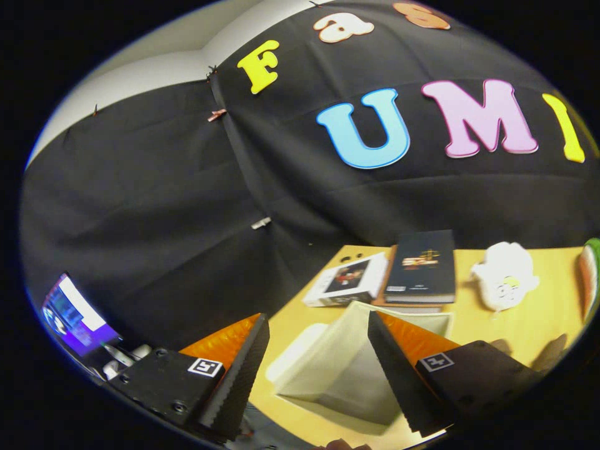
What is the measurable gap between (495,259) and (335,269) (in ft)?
1.66

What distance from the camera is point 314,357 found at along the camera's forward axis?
266 millimetres

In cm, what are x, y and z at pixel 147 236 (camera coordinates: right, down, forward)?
(-66.8, 4.7, 70.8)

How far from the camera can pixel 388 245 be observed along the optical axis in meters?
0.82

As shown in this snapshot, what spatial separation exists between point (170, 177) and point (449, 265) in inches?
43.09

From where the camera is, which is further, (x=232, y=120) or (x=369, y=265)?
(x=232, y=120)

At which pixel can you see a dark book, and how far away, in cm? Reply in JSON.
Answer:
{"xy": [421, 265], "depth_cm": 41.9}

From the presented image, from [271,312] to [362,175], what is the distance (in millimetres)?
942

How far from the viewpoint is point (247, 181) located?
1.06 m

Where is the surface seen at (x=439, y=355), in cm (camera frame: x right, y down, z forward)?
(5.9, 6.6, 5.5)

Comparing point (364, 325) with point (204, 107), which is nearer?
point (364, 325)

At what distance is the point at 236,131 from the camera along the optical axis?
37.67 inches

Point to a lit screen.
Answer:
(74, 313)

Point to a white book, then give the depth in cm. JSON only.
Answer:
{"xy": [349, 279], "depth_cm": 54.8}

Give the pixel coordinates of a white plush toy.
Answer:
(504, 275)

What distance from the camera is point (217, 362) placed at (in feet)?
0.22

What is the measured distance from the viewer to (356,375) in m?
0.30

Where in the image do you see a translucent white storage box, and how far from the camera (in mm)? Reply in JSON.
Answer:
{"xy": [345, 374], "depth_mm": 309}

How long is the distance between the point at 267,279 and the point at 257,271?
81mm

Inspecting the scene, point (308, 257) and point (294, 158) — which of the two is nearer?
point (294, 158)

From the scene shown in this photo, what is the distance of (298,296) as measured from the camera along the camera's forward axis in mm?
745

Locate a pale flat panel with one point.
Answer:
(297, 358)

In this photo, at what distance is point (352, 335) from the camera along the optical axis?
1.074 feet
